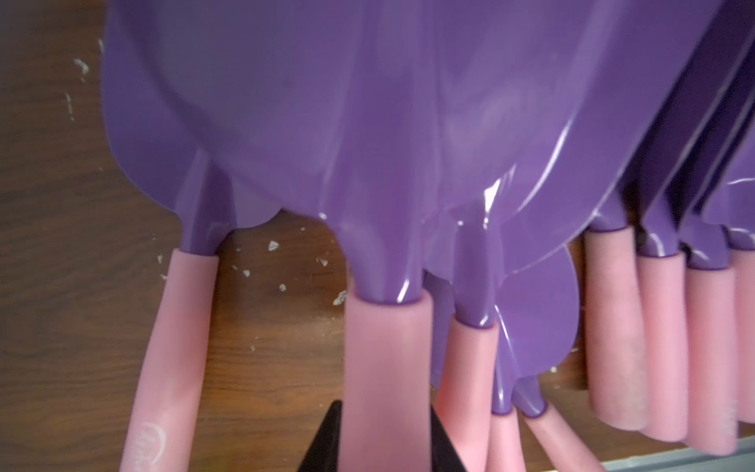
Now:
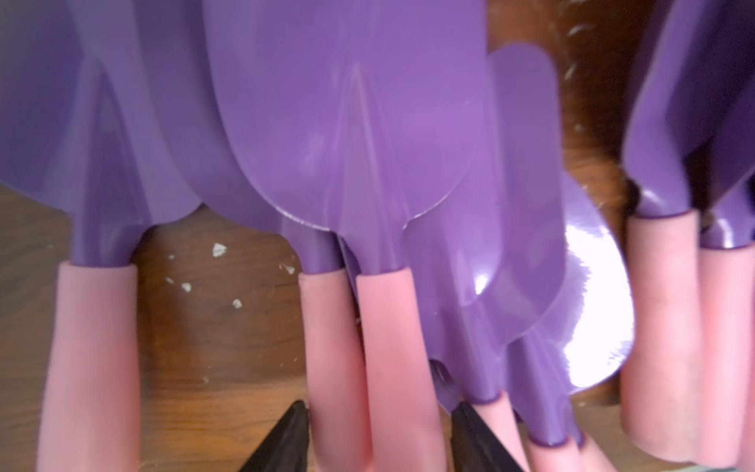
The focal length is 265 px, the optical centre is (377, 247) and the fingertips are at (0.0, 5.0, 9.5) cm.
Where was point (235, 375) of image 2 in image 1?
[275, 346]
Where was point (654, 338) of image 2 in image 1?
[607, 326]
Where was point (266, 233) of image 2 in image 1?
[307, 235]
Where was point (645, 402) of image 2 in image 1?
[603, 379]
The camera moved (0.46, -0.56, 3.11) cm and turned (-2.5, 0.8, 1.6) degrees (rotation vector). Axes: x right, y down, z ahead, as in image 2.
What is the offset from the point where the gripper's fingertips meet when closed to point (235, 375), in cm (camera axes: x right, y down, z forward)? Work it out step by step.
Same point in image 1: (275, 346)
Lens distortion: small
Corrected for the turn = (275, 346) rotated by (2.5, -0.8, -1.6) degrees = (275, 336)
Disparity in x = 275 - 235 = 40 px
Pixels from centre = 275 - 377 = -102 px
Depth = (focal length * move right - pixels from centre * move ahead) / disparity = (265 * 0.46 - (-102) * 3.11) / 40 = (121.9 - (-317.22)) / 40 = 439.12 / 40 = 11.0 cm
Right of the camera ≈ -5.9 cm
Down from the camera ≈ 5.0 cm
From the fingertips = (right, down, depth) - fingertips = (-5.9, 5.0, 11.0) - (0.0, 5.0, 9.5) = (-5.9, 0.0, 1.5) cm
Between the fingers? no
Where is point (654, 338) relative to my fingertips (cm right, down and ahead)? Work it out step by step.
Same point in image 1: (607, 326)
Lens distortion: small
Corrected for the turn = (607, 326) rotated by (2.5, -0.8, -1.6) degrees = (600, 306)
Disparity in x = 600 - 654 = -54 px
Pixels from centre = 600 - 377 = 223 px
Depth = (focal length * move right - pixels from centre * move ahead) / disparity = (265 * 0.46 - 223 * 3.11) / (-54) = (121.9 - 693.53) / (-54) = -571.63 / (-54) = 10.6 cm
Right of the camera ≈ 11.1 cm
Down from the camera ≈ 3.4 cm
From the fingertips = (right, down, depth) - fingertips = (11.1, 3.4, 10.6) - (0.0, 5.0, 9.5) = (11.1, -1.6, 1.1) cm
Between the fingers? no
